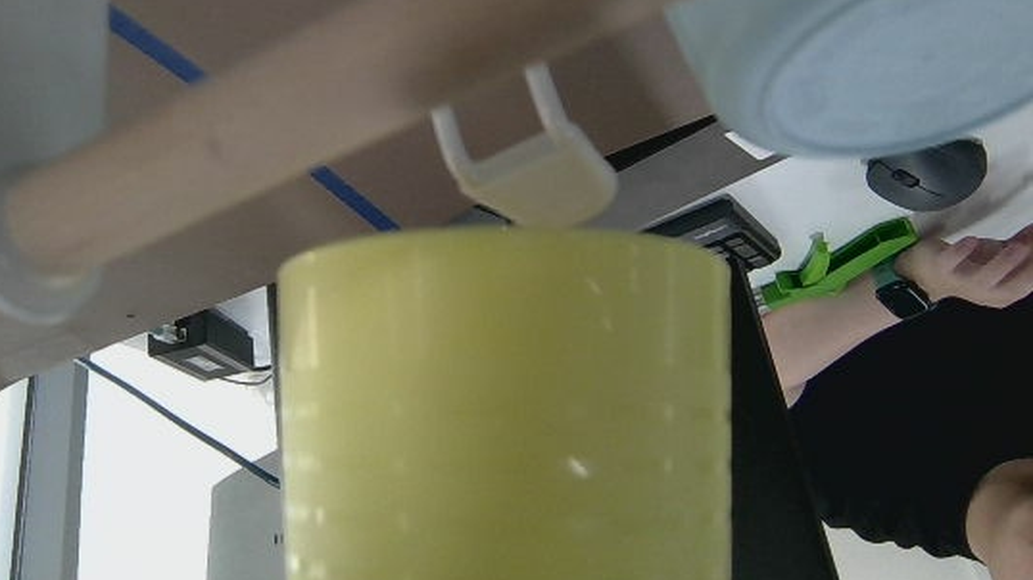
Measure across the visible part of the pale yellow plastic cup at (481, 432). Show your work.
Real size ≈ 5.1 cm
Opposite edges: (283, 432), (728, 432)
Size in the image = 728 - 283 = 445 px
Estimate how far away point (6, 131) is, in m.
0.108
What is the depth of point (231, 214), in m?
0.445
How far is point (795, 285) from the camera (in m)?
0.894
